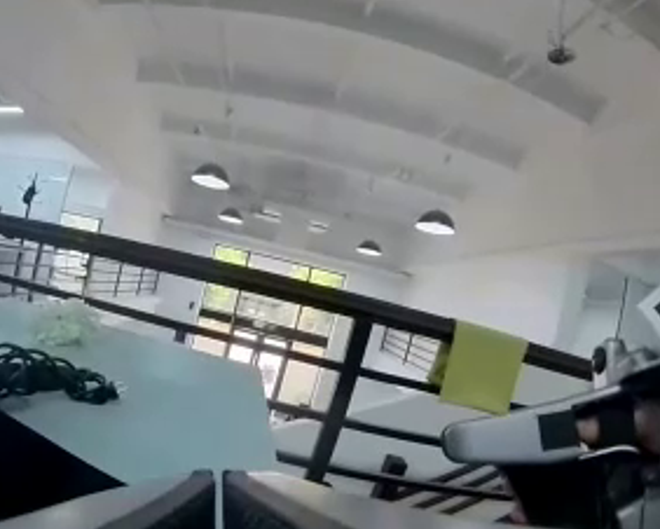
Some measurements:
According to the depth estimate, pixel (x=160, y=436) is 0.37 m from the camera.
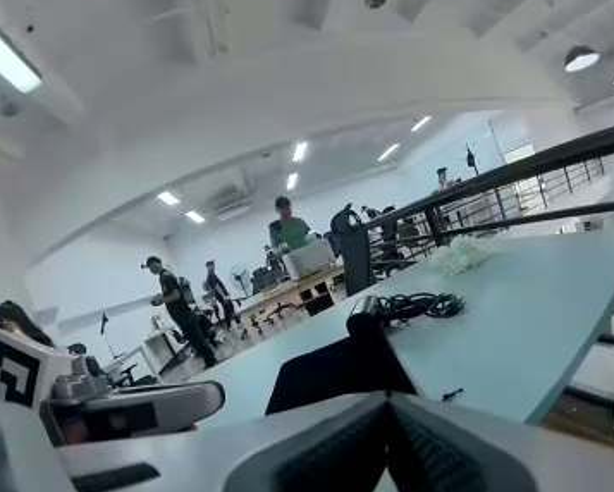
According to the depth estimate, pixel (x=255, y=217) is 5.93 m from the camera.
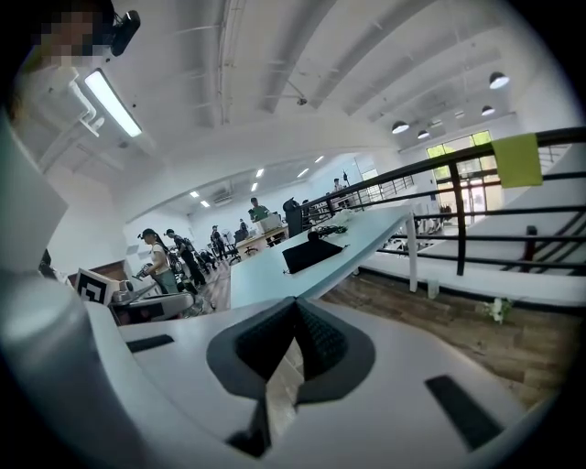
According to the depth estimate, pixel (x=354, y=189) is 1.32 m from the camera.
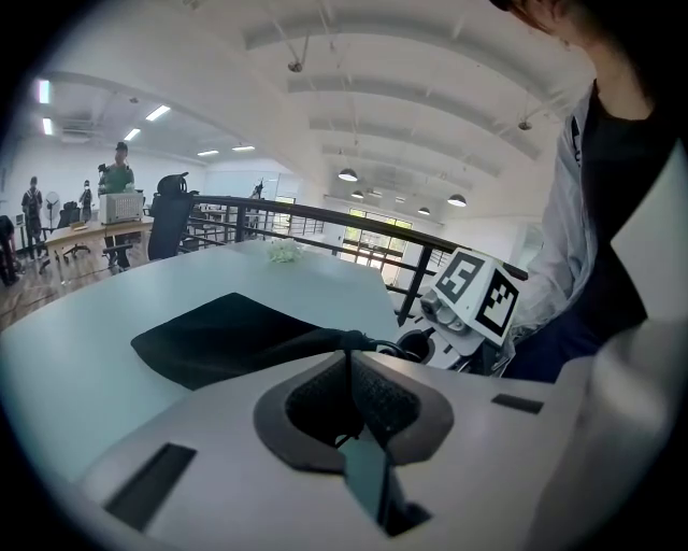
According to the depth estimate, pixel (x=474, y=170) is 3.46 m from the camera.
